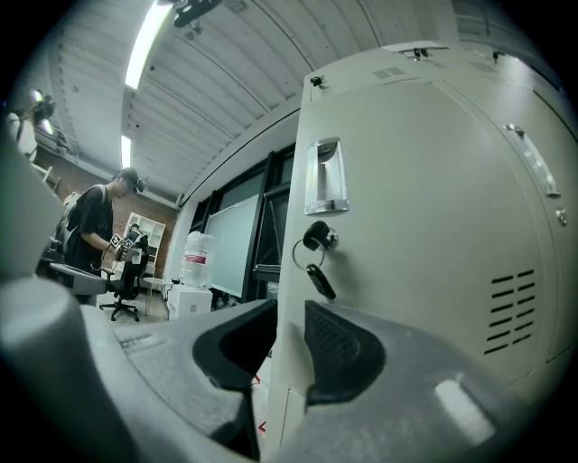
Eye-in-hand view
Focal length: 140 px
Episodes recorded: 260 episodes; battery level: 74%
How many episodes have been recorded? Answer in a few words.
260 episodes
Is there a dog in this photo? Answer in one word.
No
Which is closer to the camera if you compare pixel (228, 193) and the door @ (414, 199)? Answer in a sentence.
Of pixel (228, 193) and the door @ (414, 199), the camera is closer to the door @ (414, 199).
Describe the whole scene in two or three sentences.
A gripper with dark fingertips is held close to a pale metal cabinet that has a silver handle and keys hanging from its lock. In the background, a person in a dark top and a cap stands near an office chair, with a water dispenser and windows further along. Long bright lights hang from a ribbed ceiling.
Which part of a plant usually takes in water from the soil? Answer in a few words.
The roots
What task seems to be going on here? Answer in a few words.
Reaching for a cabinet's key or door
